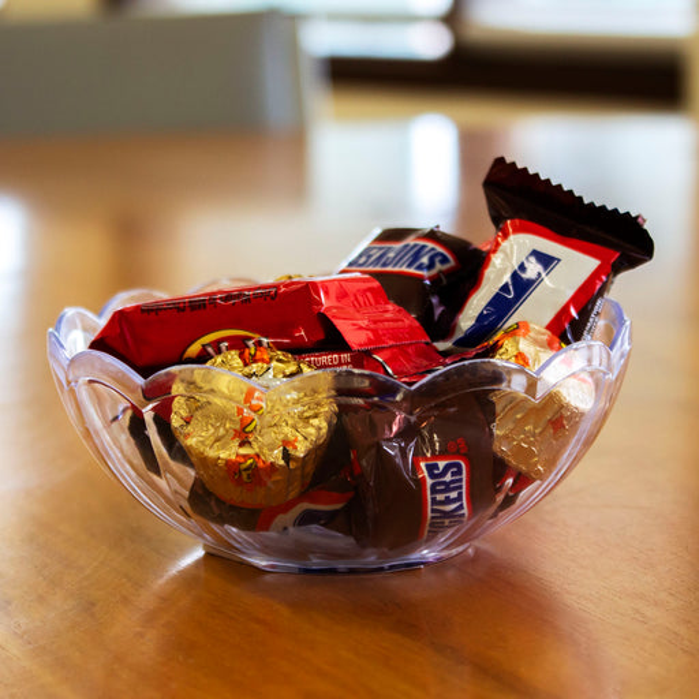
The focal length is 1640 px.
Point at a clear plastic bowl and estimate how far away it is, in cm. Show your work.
Location: (355, 459)
Endpoints: (89, 447), (589, 447)
Apparent size = 589 - 89 = 500 px
Real size ≈ 9.5 cm
Distance from the camera = focal length × real size / apparent size = 1640 × 9.5 / 500 = 31.2 cm
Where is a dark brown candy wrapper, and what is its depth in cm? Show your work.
Location: (421, 470)
Endpoints: (352, 527), (488, 410)
Apparent size = √((488 - 352)² + (527 - 410)²) = 179 px
Real size ≈ 3.3 cm
Distance from the camera = focal length × real size / apparent size = 1640 × 3.3 / 179 = 30.2 cm
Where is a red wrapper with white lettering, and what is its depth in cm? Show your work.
Location: (270, 321)
Endpoints: (101, 329), (412, 318)
Apparent size = √((412 - 101)² + (329 - 318)²) = 311 px
Real size ≈ 6.2 cm
Distance from the camera = focal length × real size / apparent size = 1640 × 6.2 / 311 = 32.7 cm
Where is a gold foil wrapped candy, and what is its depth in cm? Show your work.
Location: (253, 426)
Endpoints: (193, 372), (311, 477)
Apparent size = √((311 - 193)² + (477 - 372)²) = 158 px
Real size ≈ 2.9 cm
Distance from the camera = focal length × real size / apparent size = 1640 × 2.9 / 158 = 30.1 cm
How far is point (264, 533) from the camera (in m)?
0.315
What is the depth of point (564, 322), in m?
0.347
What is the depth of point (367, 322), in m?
0.330
